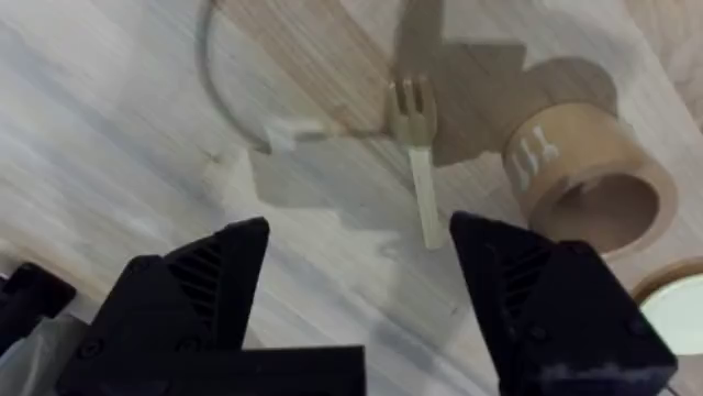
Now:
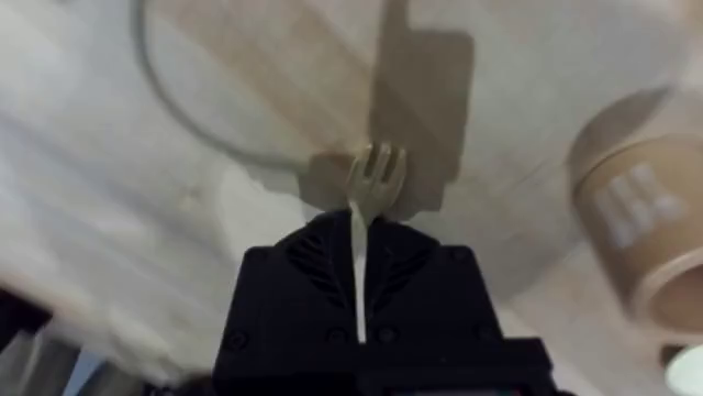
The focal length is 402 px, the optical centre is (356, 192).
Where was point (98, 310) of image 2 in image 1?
hidden
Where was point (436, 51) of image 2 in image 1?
[417, 23]
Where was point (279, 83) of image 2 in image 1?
[291, 55]
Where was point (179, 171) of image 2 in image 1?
[205, 138]
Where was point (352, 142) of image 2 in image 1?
[351, 106]
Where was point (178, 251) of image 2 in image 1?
[200, 218]
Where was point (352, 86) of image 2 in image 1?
[350, 56]
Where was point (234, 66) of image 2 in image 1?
[255, 42]
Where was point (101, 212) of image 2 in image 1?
[134, 182]
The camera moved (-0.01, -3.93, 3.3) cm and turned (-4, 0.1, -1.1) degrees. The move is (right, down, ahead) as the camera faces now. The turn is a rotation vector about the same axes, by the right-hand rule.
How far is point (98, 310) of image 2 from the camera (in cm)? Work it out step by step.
In image 1: hidden, so can't triangulate
Depth: about 30.2 cm
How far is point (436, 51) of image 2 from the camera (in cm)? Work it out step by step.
In image 1: (417, 23)
Lens distortion: small
With the camera's turn undone = (417, 23) rotated by (4, -0.1, 1.1) degrees = (422, -10)
Disparity in y = -10 - 51 = -61 px
Pixels from centre = -10 - 192 = -202 px
Depth = (focal length * move down - pixels from centre * move ahead) / disparity = (402 * (-3.93) - (-202) * 3.3) / (-61) = (-1579.86 - (-666.6)) / (-61) = -913.26 / (-61) = 15.0 cm
